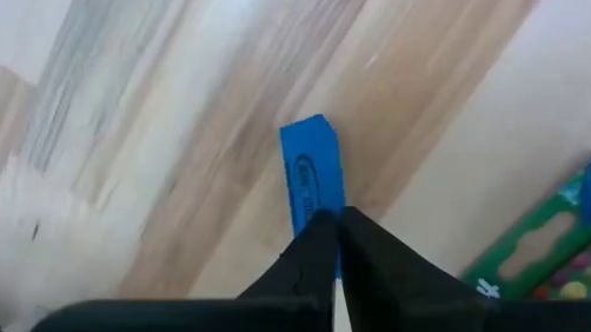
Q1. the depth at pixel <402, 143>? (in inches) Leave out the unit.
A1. 5.0

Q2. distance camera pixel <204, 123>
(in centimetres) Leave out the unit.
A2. 13.3

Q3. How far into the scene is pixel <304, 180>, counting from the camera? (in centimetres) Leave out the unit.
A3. 12.6

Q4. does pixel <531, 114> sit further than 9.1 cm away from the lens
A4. yes

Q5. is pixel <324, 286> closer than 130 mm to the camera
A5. yes

